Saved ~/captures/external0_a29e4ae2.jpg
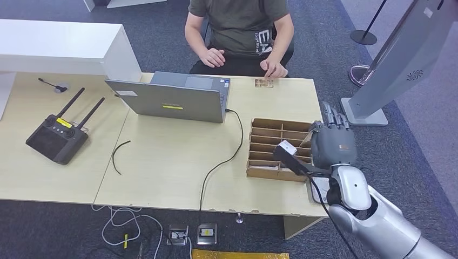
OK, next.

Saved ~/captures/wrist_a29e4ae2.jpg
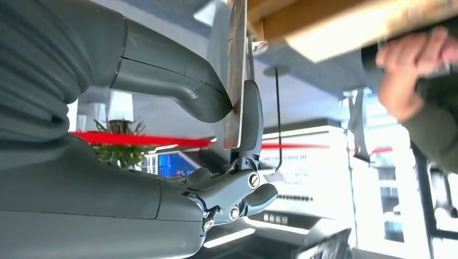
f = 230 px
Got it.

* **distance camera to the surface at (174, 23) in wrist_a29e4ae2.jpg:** 1.6 metres
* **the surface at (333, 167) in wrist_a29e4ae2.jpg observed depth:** 4.2 metres
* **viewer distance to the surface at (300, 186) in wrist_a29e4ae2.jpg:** 4.4 metres
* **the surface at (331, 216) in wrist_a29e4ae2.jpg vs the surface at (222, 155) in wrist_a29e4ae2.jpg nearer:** The surface at (222, 155) in wrist_a29e4ae2.jpg
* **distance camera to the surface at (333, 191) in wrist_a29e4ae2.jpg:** 4.2 metres
